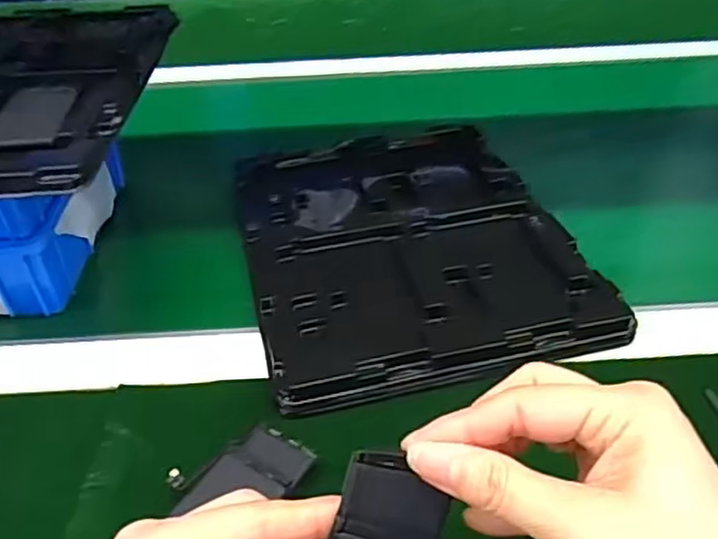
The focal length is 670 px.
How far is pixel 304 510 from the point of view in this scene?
0.23 m

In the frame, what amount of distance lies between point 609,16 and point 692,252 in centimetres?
58.3

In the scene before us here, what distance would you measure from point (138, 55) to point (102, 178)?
12.2cm

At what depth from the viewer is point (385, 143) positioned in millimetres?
595

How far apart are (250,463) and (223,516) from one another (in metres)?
0.12

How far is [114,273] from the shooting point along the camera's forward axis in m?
0.54

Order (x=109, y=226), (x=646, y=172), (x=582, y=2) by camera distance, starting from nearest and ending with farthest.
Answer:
(x=109, y=226) → (x=646, y=172) → (x=582, y=2)

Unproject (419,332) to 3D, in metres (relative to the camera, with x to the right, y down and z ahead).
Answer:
(0.036, 0.037, 0.399)

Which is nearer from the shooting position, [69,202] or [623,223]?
[69,202]

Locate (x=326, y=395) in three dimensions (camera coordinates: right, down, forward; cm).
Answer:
(-1.8, 6.9, 37.0)

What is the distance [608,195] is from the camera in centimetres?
63.3

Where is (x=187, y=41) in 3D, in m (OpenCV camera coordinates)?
(-0.221, -0.295, 0.863)

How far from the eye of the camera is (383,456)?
229 mm

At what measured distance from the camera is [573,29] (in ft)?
3.43

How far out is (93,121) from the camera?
378 millimetres

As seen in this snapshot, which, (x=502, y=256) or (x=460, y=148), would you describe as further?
(x=460, y=148)

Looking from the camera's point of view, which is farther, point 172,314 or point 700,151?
point 700,151

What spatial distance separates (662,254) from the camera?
2.014ft

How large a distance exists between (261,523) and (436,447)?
6.3 centimetres

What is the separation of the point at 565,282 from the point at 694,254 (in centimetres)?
23.8

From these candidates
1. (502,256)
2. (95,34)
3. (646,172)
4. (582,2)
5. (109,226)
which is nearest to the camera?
(502,256)

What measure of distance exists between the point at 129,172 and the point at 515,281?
34.6 cm

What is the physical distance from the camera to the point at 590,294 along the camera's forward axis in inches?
16.52
